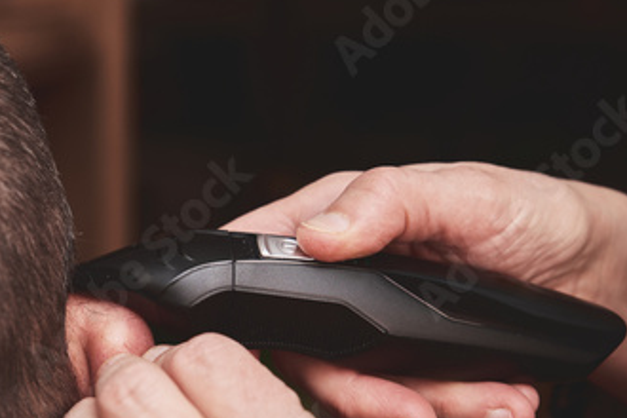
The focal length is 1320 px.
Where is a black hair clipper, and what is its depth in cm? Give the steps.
Position in the image: (356, 306)
Endpoints: (78, 268), (618, 344)
Apparent span = √((618 - 78)² + (344 - 268)²) = 545 px
Physical span ≈ 17.0 cm
Depth = focal length · physical span / apparent span = 1320 · 17.0 / 545 = 41.2 cm
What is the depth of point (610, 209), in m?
0.531
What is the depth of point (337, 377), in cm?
46.1
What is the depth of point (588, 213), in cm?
51.9
